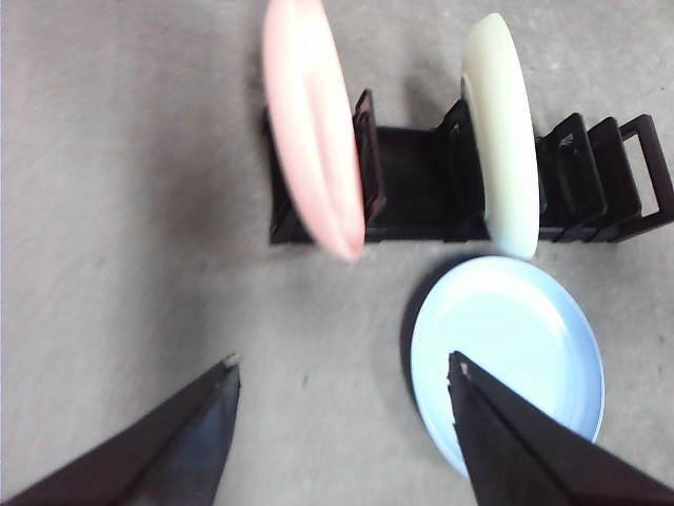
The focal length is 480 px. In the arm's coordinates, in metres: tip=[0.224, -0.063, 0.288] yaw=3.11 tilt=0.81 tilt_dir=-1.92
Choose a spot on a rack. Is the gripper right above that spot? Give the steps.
Rack: pixel (421, 189)
Going straight down, the gripper lands at: (236, 427)
Offset right in the image ≈ 0.155 m
Offset up in the image ≈ 0.217 m
Image right, in the arm's axes = (cos(yaw), sin(yaw)) = (cos(3.11), sin(3.11)) = (-1.000, 0.032)
Image up, in the arm's axes = (-sin(yaw), cos(yaw)) = (-0.032, -1.000)
Move = offset right * image right + offset up * image up = 0.155 * (-1.000, 0.032) + 0.217 * (-0.032, -1.000) = (-0.162, -0.212) m
New position = tip + move = (0.224, -0.063) + (-0.162, -0.212) = (0.062, -0.275) m
Length of the move = sqrt((-0.162)^2 + (-0.212)^2) = 0.267 m
Lined up (within 0.02 m)? 0.267 >= 0.02, so no
